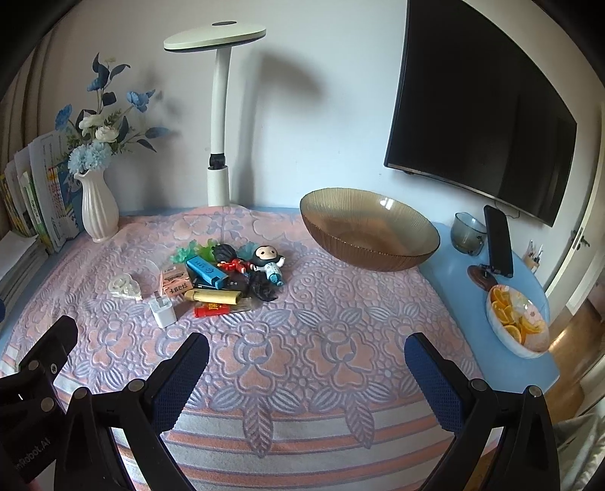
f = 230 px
Report the depth value at pixel <216, 405>. Report lengths in centimetres. Answer in JSON. Answer: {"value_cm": 18.7}
How far back from the lens is pixel <407, 171>, in centimetres? Answer in JSON. Answer: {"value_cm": 43.8}
I need to know which of pixel <154, 236> and pixel <171, 354> is farther from the camera. Answer in JSON. Answer: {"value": "pixel <154, 236>"}
Pixel <384, 361> is how far from the camera, in centimetres? Answer in JSON. Answer: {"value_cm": 24.9}
